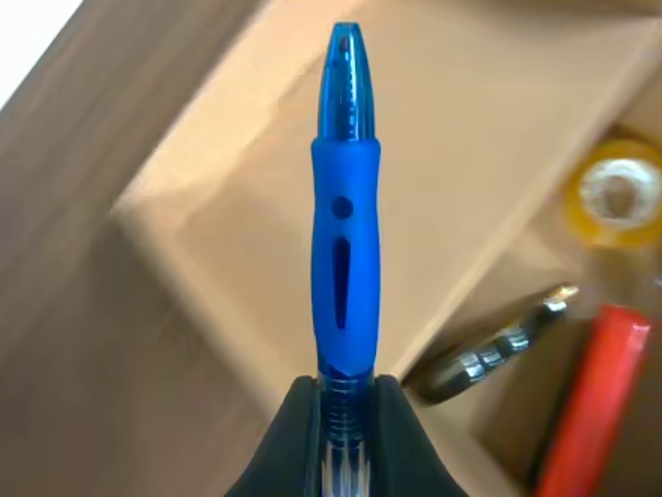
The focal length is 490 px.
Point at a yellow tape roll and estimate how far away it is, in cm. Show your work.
Location: (623, 193)
Edge pixels: (623, 139), (623, 246)
Size in pixels = 246 − 139 = 107 px
Actual size ≈ 5.6 cm
Depth = focal length × actual size ÷ size in pixels = 490 × 5.6 ÷ 107 = 25.6 cm
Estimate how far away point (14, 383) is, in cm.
35.9
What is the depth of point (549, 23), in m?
0.195
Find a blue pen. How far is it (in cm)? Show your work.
Location: (345, 149)
Edge pixels: (312, 259), (379, 259)
Size in pixels = 379 − 312 = 67 px
Actual size ≈ 1.1 cm
Depth = focal length × actual size ÷ size in pixels = 490 × 1.1 ÷ 67 = 8.0 cm
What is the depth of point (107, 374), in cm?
33.9
